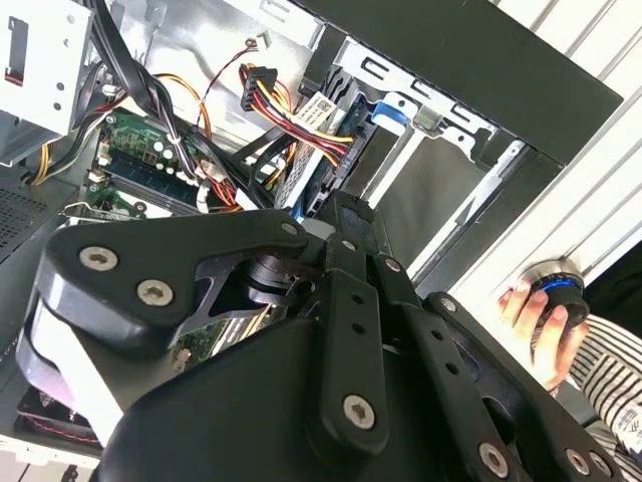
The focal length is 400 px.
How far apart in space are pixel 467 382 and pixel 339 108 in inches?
6.00

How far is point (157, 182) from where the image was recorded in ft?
1.120

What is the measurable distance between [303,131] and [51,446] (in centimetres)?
34.0

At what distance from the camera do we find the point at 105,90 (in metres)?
0.285

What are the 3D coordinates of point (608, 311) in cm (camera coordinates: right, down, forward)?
(51.6, 12.9, 70.2)

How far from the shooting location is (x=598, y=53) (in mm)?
324

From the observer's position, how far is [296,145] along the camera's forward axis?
0.285 m

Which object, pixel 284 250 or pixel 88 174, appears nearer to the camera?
pixel 284 250

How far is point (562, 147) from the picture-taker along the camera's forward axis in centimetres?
18.3

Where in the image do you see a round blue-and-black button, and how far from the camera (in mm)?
[557,286], 427 mm

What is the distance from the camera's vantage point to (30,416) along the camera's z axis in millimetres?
328

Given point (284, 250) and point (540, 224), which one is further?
point (540, 224)

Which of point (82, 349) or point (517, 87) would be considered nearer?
point (82, 349)

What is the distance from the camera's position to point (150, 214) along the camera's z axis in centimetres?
38.4

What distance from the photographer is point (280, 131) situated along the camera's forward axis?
1.007 feet

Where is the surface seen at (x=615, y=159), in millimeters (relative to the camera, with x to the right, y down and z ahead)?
(283, -76, 376)

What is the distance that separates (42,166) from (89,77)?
0.130 meters
